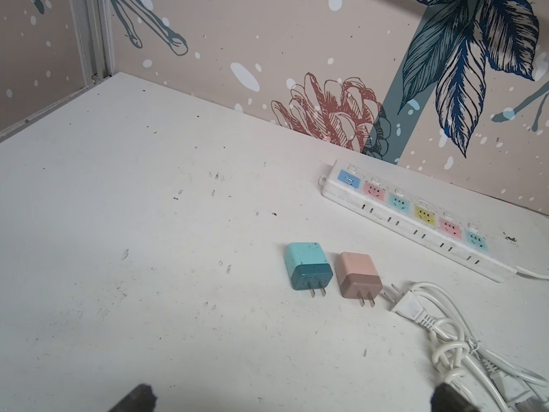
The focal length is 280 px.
**Sweeping your eyes across this photo in one direction, from which side, left or right, should you start so that the long power strip is seen before the teal plug?**
right

**If the arm picks up the long power strip and sets it down on the teal plug, is its sideways motion in the image leftward?**
yes

